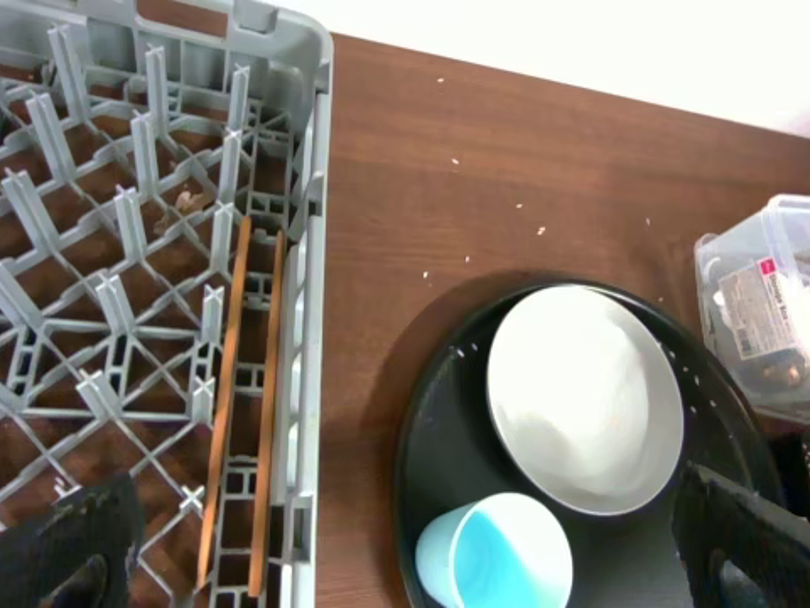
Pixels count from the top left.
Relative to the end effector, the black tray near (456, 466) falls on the right.
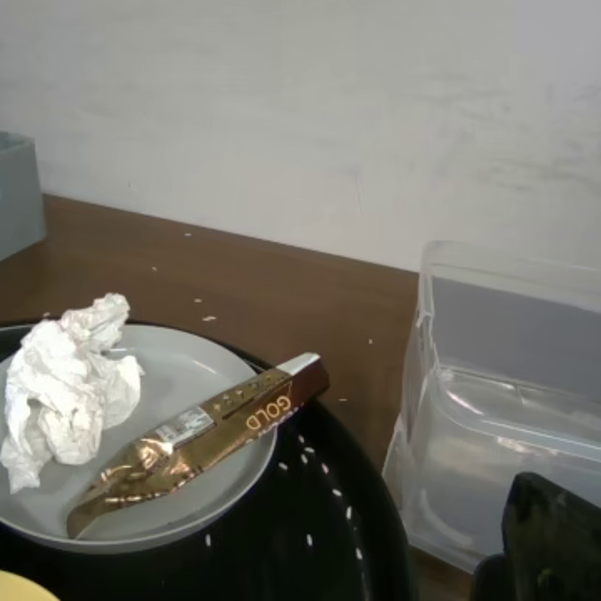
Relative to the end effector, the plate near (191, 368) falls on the left.
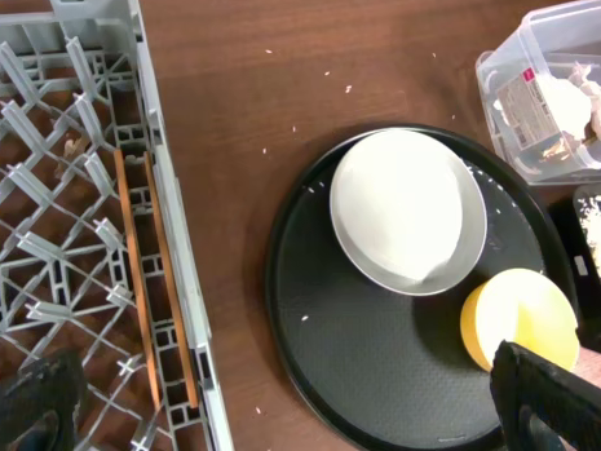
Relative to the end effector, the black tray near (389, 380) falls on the right.
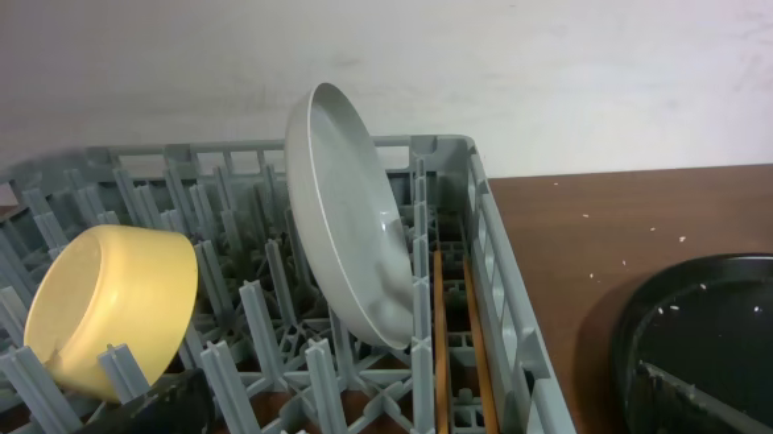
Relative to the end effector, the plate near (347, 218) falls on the left.
